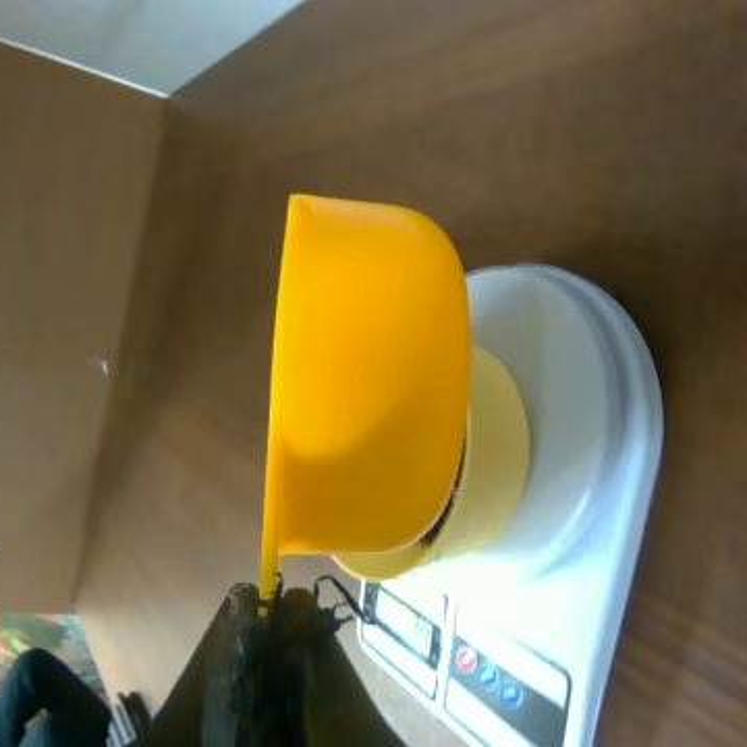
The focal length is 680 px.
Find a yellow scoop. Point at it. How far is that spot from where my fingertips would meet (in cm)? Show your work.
Where the fingertips would meet: pixel (277, 620), depth ≈ 9.5 cm
Yellow scoop: pixel (370, 370), depth ≈ 9.5 cm
Ahead = object depth − fingertip depth = 9.5 − 9.5 = 0.0 cm
Right of the fingertips ≈ 1.3 cm
Down from the fingertips ≈ -3.5 cm
Straight-line distance = √(ahead² + right² + down²) = √(0.0² + 1.3² + (-3.5)²) = 3.7 cm
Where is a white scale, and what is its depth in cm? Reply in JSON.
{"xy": [494, 633], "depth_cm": 29.8}
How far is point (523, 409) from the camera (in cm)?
27.8
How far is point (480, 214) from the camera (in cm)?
37.9
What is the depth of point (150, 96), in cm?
97.7
